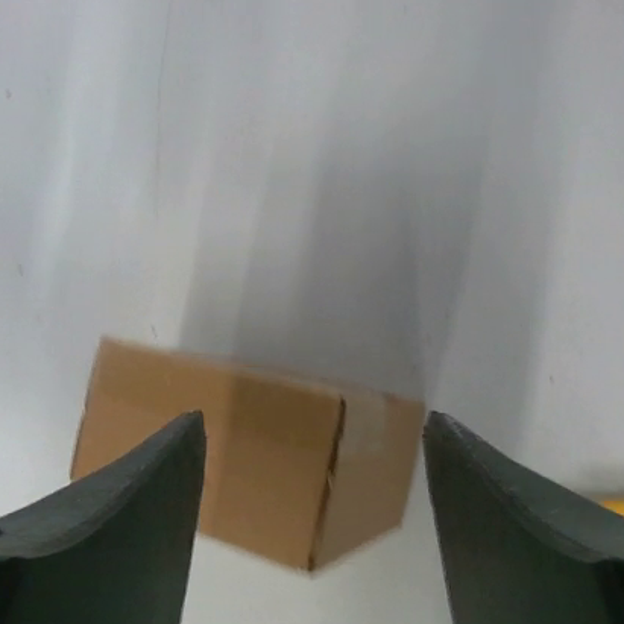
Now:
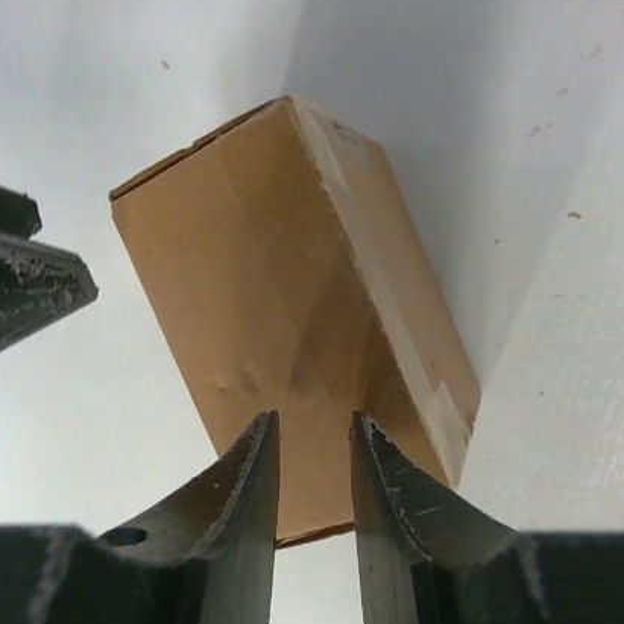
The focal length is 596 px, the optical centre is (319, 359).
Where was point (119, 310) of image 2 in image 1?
hidden
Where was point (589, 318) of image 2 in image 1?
hidden
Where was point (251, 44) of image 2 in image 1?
[209, 318]
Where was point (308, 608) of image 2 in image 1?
out of view
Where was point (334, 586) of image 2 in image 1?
out of view
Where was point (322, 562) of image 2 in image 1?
out of view
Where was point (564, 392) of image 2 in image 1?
hidden
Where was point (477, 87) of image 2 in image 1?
[366, 343]
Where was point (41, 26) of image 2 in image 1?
[67, 308]
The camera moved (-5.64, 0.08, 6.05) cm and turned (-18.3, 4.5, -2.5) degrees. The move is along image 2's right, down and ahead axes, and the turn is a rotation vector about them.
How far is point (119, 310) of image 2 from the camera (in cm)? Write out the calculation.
Match in image 1: hidden, so can't triangulate
Estimated depth: about 29.8 cm
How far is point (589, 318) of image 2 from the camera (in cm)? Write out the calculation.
Match in image 1: hidden, so can't triangulate
Estimated depth: about 22.3 cm
